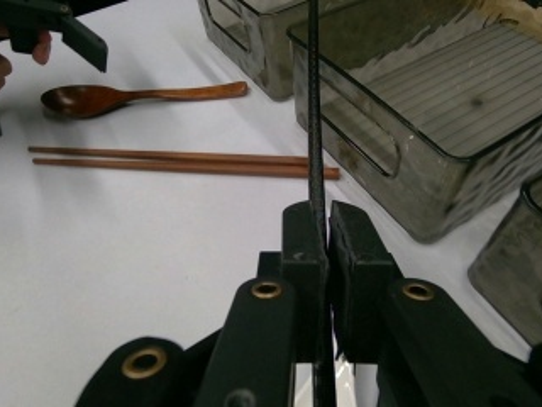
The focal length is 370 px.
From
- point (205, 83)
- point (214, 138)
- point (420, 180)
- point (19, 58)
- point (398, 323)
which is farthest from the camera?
point (19, 58)

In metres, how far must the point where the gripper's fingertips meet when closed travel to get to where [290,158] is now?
0.162

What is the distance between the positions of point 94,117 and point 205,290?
0.702 feet

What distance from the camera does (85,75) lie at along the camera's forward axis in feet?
1.261

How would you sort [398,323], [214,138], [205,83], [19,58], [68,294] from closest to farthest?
[398,323] < [68,294] < [214,138] < [205,83] < [19,58]

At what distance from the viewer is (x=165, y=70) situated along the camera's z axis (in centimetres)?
37.4

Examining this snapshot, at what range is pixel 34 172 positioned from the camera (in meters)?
0.307

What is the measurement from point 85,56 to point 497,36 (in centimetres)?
36.7

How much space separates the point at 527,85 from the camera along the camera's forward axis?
295 millimetres

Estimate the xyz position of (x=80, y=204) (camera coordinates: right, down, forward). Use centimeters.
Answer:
(-14.2, 0.1, 27.9)

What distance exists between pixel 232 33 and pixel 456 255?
271mm

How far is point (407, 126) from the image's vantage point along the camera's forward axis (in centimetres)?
17.8

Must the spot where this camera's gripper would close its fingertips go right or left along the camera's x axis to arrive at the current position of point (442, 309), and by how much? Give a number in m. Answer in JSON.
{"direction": "right", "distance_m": 0.017}

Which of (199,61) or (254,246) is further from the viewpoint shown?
(199,61)

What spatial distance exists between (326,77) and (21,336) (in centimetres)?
23.9

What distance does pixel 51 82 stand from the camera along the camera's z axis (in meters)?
0.384

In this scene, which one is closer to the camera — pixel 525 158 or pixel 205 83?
pixel 525 158

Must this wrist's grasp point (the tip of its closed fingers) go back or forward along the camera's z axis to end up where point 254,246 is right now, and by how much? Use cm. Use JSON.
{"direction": "forward", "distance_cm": 12.4}

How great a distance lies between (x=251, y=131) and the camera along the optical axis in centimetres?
30.3

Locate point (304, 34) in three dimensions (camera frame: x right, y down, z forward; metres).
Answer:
(0.023, -0.116, 0.251)

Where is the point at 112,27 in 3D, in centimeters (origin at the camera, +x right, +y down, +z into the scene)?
(-18.8, -20.9, 44.3)

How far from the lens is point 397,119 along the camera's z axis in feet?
0.597

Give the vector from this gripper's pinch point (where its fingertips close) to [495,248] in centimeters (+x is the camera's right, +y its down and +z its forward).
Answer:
(9.4, 1.5, 5.8)

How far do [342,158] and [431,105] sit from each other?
0.100 m

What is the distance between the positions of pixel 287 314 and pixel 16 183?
1.045ft

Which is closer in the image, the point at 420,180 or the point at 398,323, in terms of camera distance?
the point at 398,323

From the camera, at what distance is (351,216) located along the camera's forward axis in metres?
0.092
